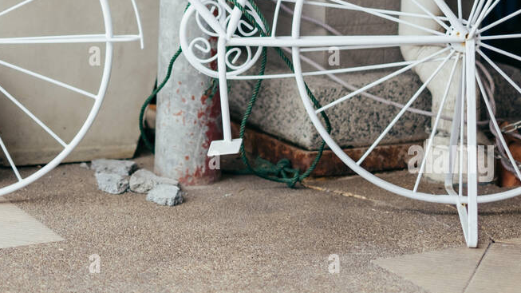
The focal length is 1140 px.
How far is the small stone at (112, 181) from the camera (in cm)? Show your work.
Endpoints: (95, 180), (129, 184)
Real size ≈ 9.8 cm
Apparent size = √((129 - 95)² + (184 - 180)²) = 34 px
Depth = focal length · real size / apparent size = 1140 · 9.8 / 34 = 328.6 cm
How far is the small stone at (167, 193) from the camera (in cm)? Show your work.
Endpoints: (146, 194), (183, 197)
Real size ≈ 10.6 cm
Apparent size = √((183 - 146)² + (197 - 194)²) = 37 px
Depth = focal length · real size / apparent size = 1140 · 10.6 / 37 = 326.6 cm
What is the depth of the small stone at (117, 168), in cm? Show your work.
Endpoints: (90, 164), (137, 168)
Real size ≈ 14.5 cm
Apparent size = √((137 - 90)² + (168 - 164)²) = 47 px
Depth = focal length · real size / apparent size = 1140 · 14.5 / 47 = 351.7 cm
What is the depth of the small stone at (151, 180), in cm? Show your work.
Endpoints: (128, 182), (178, 182)
Real size ≈ 14.5 cm
Apparent size = 178 - 128 = 50 px
Depth = focal length · real size / apparent size = 1140 · 14.5 / 50 = 330.6 cm
